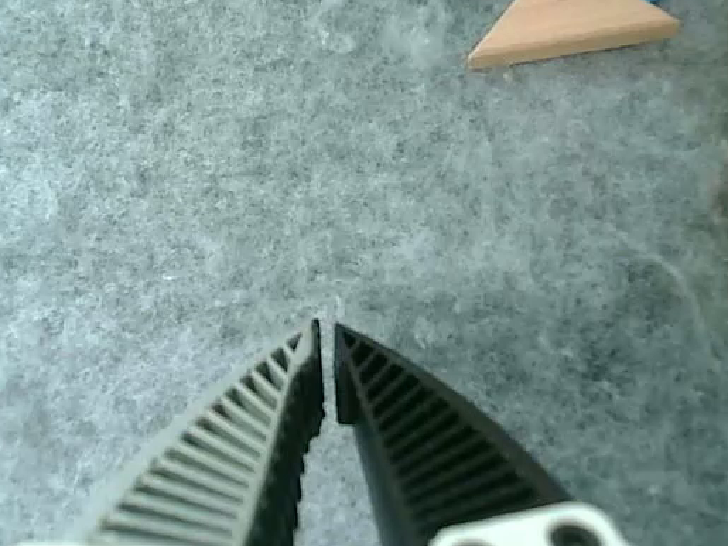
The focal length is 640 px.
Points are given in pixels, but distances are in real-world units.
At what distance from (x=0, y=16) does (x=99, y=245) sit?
43 millimetres

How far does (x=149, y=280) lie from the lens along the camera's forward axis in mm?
100

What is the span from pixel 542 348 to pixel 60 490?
0.07 metres

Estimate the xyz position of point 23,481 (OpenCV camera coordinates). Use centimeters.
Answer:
(-5.0, 3.1, 9.8)

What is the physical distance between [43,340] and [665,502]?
92 mm

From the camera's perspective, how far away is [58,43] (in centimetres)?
10.5

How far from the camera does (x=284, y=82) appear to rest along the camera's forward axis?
3.99 inches

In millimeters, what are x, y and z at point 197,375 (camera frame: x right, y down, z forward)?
(-25, 15, 97)

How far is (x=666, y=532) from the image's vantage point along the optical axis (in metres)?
0.09

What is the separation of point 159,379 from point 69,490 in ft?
0.07

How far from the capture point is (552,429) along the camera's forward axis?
0.295ft

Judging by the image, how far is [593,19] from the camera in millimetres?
92

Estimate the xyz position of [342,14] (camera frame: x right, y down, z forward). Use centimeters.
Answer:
(-0.3, -4.1, 10.0)

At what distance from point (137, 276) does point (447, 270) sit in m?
0.05

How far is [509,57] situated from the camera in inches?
3.73

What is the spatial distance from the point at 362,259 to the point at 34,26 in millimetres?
67

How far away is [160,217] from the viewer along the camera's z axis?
101 mm

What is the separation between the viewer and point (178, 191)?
0.10 meters
